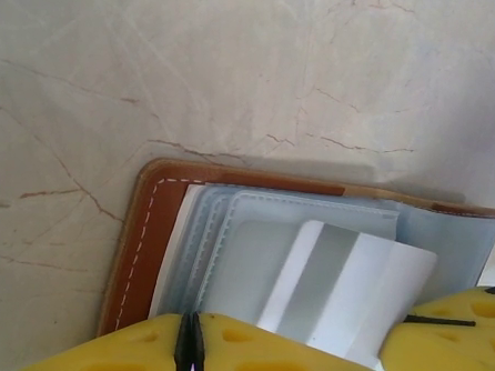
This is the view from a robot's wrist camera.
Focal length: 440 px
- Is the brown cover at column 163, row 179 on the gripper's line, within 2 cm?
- no
